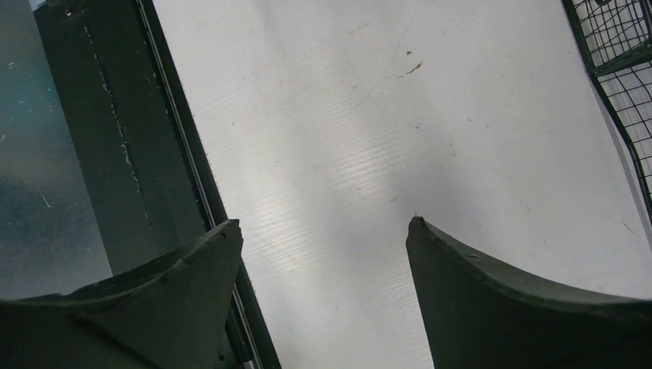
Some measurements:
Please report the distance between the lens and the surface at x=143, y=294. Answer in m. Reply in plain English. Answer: From the lens, the surface at x=143, y=294 is about 0.070 metres away.
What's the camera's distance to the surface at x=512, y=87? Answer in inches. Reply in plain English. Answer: In this image, the depth of the surface at x=512, y=87 is roughly 11.9 inches.
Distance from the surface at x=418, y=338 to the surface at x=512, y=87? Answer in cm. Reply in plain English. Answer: From the surface at x=512, y=87 to the surface at x=418, y=338 it is 25.2 centimetres.
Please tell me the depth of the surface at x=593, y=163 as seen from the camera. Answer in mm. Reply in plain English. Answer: Along the camera's viewing axis, the surface at x=593, y=163 is 290 millimetres out.
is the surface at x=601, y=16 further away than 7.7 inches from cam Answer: Yes.
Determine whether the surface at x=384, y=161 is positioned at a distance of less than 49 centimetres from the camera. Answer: Yes.
